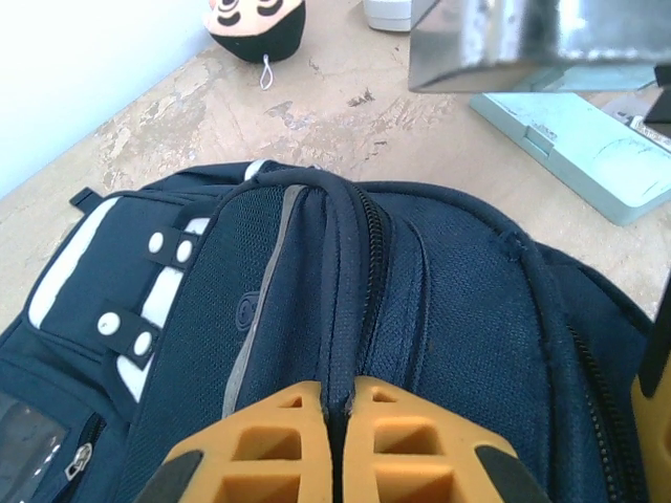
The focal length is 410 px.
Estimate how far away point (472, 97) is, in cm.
41.3
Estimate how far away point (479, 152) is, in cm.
39.1
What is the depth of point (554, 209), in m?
0.343
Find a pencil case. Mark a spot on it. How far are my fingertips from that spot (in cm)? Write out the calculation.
Where the fingertips would meet: pixel (340, 403), depth ≈ 9.3 cm
Pencil case: pixel (571, 136), depth ≈ 35.0 cm
Forward = object depth - fingertip depth = 35.0 - 9.3 = 25.7 cm
Right of the fingertips ≈ 20.4 cm
Down from the fingertips ≈ -13.3 cm
Distance = √(forward² + right² + down²) = √(25.7² + 20.4² + (-13.3)²) = 35.4 cm
